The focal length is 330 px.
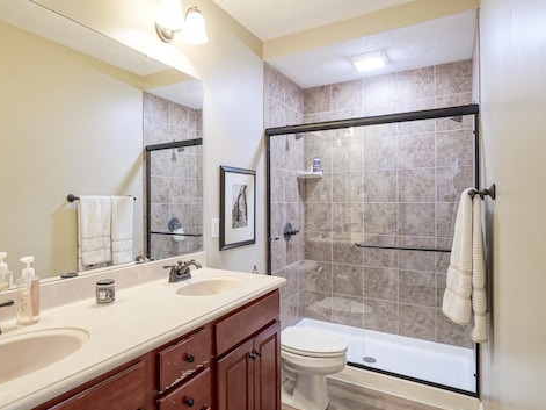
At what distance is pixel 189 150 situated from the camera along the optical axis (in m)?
2.00

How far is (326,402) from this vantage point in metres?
2.21

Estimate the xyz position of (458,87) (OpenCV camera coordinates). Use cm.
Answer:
(154, -99, 291)

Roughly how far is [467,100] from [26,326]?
3305 millimetres

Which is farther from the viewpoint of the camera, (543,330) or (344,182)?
(344,182)

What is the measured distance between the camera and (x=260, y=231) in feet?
8.96

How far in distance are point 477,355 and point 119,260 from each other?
2306 millimetres

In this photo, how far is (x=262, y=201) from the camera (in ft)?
9.12

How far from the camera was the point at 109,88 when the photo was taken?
1.54 meters

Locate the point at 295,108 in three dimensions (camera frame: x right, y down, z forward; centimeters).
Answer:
(21, -96, 334)

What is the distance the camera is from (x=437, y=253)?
2929mm

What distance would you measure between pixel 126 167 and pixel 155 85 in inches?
19.7

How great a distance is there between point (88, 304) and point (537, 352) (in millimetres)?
1432

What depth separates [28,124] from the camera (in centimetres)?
121

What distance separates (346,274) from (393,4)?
2224 millimetres

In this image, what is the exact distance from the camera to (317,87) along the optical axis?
346 centimetres

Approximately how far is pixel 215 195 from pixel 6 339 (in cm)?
138

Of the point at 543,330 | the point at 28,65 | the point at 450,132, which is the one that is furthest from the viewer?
the point at 450,132

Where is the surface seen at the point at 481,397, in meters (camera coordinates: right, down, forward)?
(1.27, 1.18, 2.16)

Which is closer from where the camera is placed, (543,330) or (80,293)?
(543,330)

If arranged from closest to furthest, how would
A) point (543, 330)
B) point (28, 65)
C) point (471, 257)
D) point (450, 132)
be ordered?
point (543, 330)
point (28, 65)
point (471, 257)
point (450, 132)

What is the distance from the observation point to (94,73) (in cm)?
147

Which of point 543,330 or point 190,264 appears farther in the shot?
point 190,264
